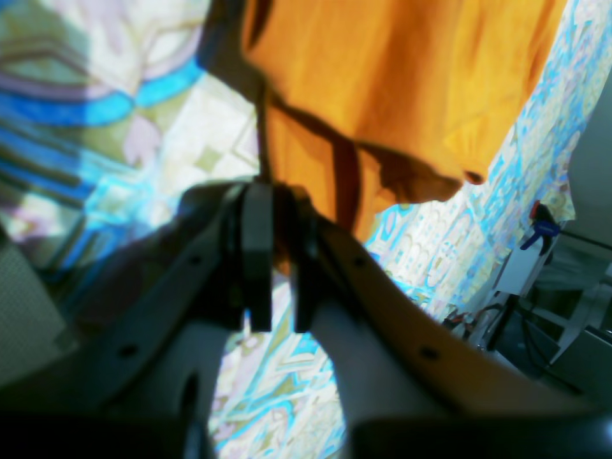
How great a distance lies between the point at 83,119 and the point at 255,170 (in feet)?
0.17

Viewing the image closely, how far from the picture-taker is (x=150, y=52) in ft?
0.25

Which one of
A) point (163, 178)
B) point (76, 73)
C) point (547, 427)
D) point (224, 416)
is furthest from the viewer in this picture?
point (224, 416)

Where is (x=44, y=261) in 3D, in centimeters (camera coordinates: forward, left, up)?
(8.1, 6.6, -0.8)

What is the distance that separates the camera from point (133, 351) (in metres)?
0.06

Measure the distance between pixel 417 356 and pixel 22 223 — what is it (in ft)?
0.29

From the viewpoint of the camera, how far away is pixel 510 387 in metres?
0.06

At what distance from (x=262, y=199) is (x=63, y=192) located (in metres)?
0.05

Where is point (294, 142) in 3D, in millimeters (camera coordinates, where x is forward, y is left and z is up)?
(112, 4, 28)

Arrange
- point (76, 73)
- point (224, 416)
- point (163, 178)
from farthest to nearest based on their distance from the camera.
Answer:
point (224, 416)
point (163, 178)
point (76, 73)

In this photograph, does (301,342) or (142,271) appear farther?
(301,342)

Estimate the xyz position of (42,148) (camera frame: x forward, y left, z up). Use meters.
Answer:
(0.069, 0.057, 0.017)

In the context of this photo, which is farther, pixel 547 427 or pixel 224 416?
pixel 224 416

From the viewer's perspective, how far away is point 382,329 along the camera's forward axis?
0.07 metres

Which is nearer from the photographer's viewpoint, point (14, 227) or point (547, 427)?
point (547, 427)

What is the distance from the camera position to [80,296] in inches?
3.57

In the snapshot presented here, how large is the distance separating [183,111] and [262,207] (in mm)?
33

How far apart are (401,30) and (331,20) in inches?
1.09

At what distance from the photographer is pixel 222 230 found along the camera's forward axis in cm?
8.9

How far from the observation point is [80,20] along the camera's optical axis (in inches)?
2.50

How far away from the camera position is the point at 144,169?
0.286 ft

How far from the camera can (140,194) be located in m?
0.09

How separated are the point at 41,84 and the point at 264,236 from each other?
0.188 feet
